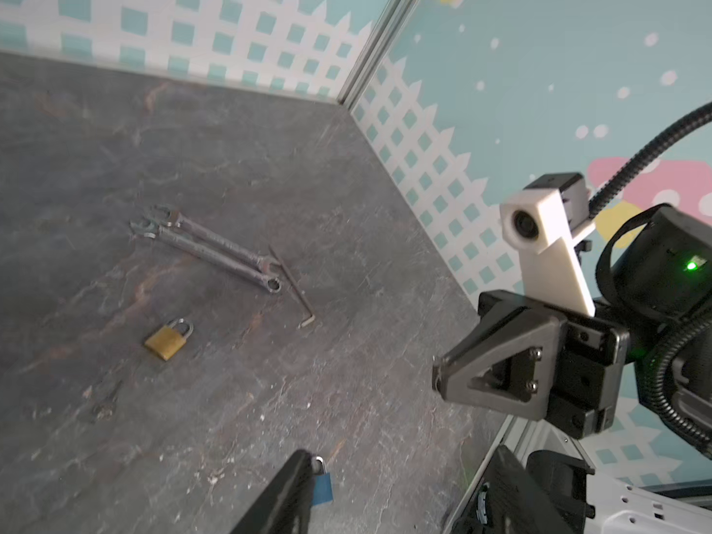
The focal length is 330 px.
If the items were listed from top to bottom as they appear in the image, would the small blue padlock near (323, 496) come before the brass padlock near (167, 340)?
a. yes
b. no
b
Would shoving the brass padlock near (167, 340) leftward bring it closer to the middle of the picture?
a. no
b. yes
a
